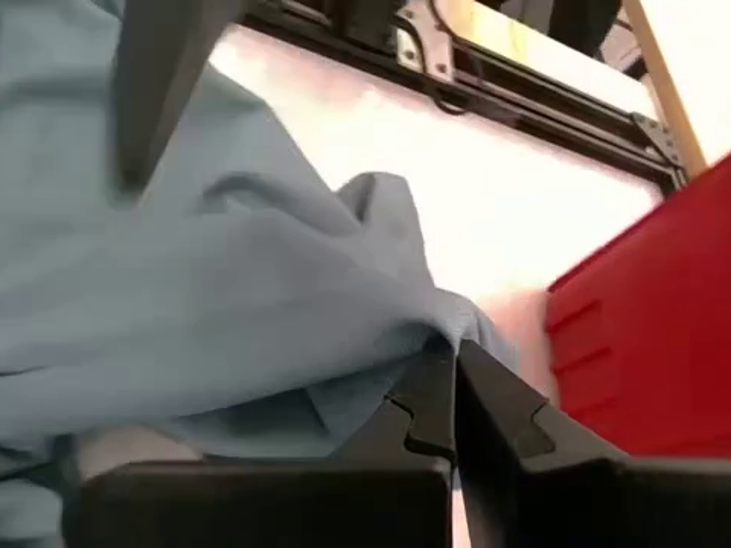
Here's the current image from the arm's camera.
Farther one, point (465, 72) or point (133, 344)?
Point (465, 72) is further away.
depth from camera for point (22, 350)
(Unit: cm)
That's 18.8 cm.
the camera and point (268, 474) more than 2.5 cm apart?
Yes.
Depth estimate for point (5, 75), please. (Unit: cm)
It's roughly 23.5 cm from the lens.
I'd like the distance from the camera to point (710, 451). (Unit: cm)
Looks like 21.9 cm.
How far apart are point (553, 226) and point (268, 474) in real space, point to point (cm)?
My estimate is 42.1 cm.
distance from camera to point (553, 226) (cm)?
41.6 cm or so.
